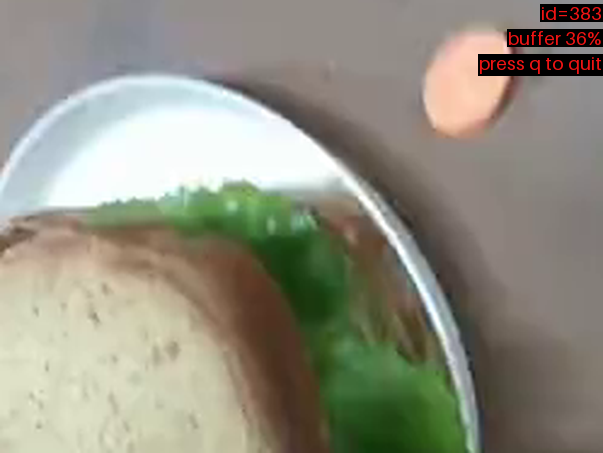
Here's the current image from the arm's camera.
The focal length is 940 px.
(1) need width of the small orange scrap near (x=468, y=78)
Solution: 2.1 cm.
